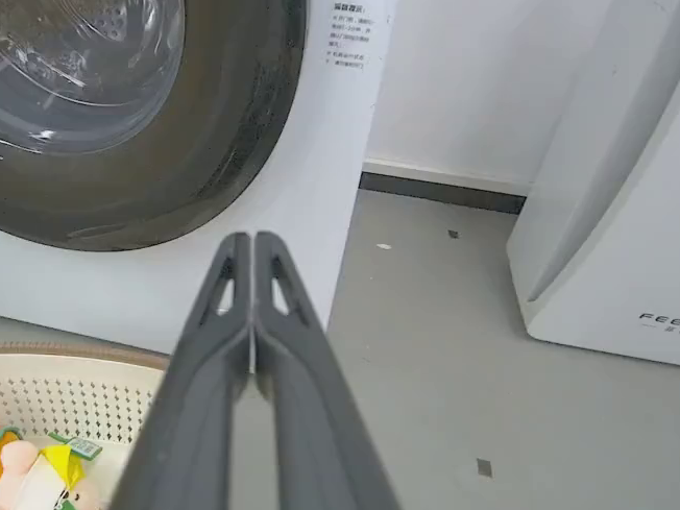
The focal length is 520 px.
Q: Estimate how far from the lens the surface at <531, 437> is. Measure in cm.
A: 71.0 centimetres
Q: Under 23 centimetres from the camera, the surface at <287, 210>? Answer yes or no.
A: no
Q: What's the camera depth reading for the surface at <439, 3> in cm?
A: 82.2 centimetres
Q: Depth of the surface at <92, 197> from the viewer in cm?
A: 45.3 centimetres
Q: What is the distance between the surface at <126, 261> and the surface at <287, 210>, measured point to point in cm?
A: 20.7 centimetres
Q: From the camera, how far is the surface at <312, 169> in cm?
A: 45.5 centimetres
